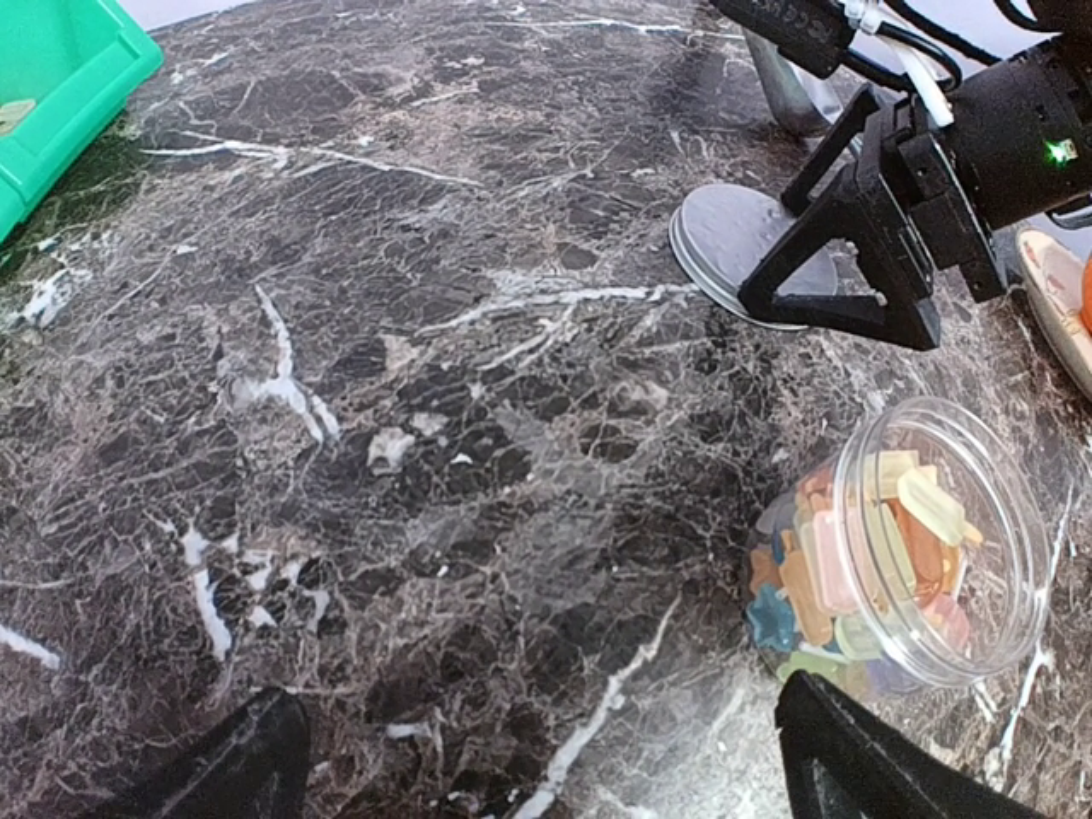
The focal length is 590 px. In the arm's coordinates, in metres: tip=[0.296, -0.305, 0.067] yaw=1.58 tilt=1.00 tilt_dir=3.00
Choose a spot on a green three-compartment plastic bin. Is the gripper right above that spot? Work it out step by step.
Green three-compartment plastic bin: at (81, 94)
Where the gripper would land: (497, 729)
Error right in the picture ~ -0.206 m
Error up in the picture ~ 0.217 m
Picture right, in the arm's axes = (cos(yaw), sin(yaw)) = (cos(1.58), sin(1.58)) = (-0.009, 1.000)
Picture up, in the arm's axes = (-sin(yaw), cos(yaw)) = (-1.000, -0.009)
Move = error right * picture right + error up * picture up = -0.206 * (-0.009, 1.000) + 0.217 * (-1.000, -0.009) = (-0.215, -0.208) m
Target = tip + move = (0.296, -0.305) + (-0.215, -0.208) = (0.081, -0.513) m
Distance to move = sqrt((-0.215)**2 + (-0.208)**2) = 0.299 m
Lined up (within 0.02 m)? 0.299 >= 0.02, so no
